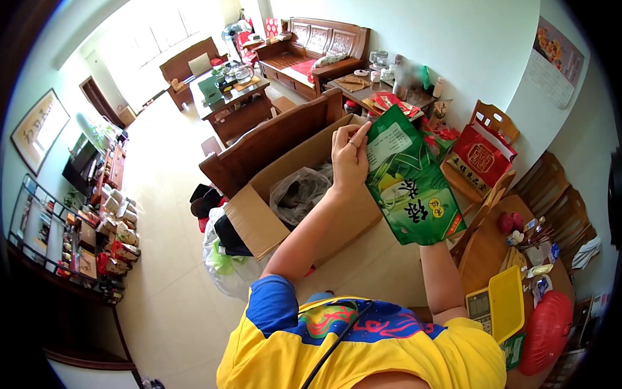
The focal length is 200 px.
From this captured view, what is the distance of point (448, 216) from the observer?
31.5 centimetres

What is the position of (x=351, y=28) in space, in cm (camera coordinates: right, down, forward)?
(45.7, -192.7, 173.9)

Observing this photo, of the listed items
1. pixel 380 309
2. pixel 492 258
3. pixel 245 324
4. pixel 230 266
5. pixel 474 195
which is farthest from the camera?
pixel 474 195

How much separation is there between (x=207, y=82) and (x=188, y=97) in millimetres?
2284

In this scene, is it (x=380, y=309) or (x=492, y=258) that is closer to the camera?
(x=380, y=309)

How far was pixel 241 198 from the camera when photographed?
794 millimetres

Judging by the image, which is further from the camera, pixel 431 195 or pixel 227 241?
pixel 227 241

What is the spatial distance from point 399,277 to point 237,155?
134.0cm

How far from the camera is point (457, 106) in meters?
1.439

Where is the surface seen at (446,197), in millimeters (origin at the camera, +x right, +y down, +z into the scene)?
(245, 4, 308)

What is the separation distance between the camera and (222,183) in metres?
0.856

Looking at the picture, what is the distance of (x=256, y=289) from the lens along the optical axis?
32.0 cm

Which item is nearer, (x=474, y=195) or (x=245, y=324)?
(x=245, y=324)

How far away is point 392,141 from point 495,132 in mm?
1348

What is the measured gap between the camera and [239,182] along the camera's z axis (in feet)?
3.039

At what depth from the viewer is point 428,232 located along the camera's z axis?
344mm

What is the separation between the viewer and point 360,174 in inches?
14.10

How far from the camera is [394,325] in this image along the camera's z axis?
0.898 feet

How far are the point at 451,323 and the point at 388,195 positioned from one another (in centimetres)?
28.9

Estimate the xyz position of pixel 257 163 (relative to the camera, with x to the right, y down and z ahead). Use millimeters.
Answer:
(-254, -144, 931)

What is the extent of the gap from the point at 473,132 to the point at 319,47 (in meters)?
2.273

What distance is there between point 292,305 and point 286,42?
11.701 feet

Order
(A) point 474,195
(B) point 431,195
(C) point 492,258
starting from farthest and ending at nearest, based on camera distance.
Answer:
(A) point 474,195 > (C) point 492,258 > (B) point 431,195
